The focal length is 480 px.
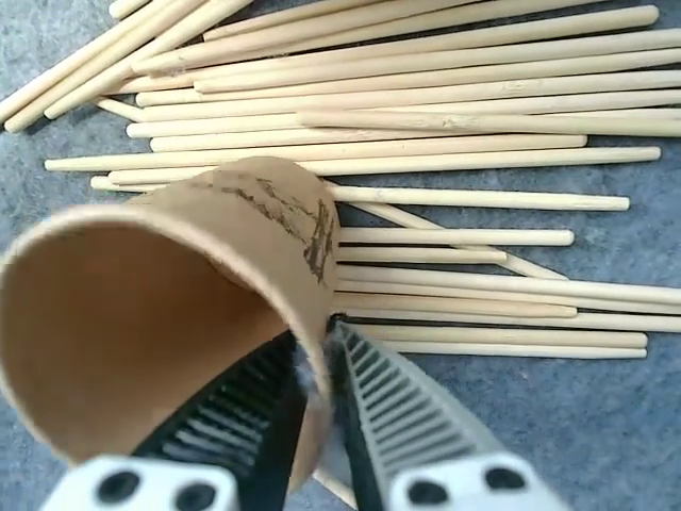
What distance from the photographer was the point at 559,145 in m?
0.162

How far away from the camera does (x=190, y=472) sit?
0.075 meters

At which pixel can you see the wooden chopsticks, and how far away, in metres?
(425,149), 0.167 metres

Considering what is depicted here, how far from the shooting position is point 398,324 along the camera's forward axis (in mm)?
189

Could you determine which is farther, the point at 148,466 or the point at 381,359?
the point at 381,359

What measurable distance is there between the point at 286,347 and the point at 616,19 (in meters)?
0.143

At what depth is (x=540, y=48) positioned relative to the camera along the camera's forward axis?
15.6cm

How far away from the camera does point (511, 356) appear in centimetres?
18.6

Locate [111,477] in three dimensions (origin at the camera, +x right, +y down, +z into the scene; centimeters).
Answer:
(-3.6, 3.4, 7.5)

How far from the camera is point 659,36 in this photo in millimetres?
151

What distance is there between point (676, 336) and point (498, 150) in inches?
3.81

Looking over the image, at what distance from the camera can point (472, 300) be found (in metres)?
0.179

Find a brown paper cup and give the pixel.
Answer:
[160, 309]

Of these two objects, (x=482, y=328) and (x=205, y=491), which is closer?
(x=205, y=491)

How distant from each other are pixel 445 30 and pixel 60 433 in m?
0.162

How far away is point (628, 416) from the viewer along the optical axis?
0.188m

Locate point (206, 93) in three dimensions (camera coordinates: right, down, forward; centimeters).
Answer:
(-4.7, -5.8, 17.2)

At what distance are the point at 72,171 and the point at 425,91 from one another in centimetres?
14.1

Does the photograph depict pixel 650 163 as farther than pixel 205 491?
Yes
